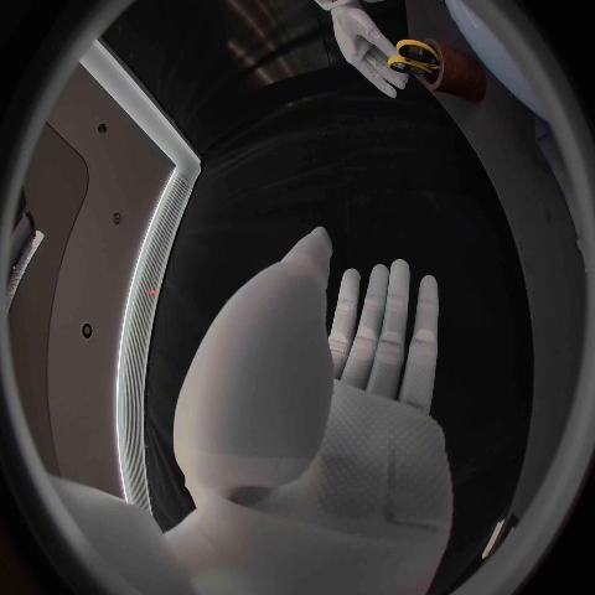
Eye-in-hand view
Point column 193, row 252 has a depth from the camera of 0.932 meters.
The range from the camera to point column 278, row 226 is 0.712 meters.
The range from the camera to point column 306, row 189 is 0.705 meters.
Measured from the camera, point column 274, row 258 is 0.677 meters away.
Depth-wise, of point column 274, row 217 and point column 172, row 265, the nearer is point column 274, row 217.
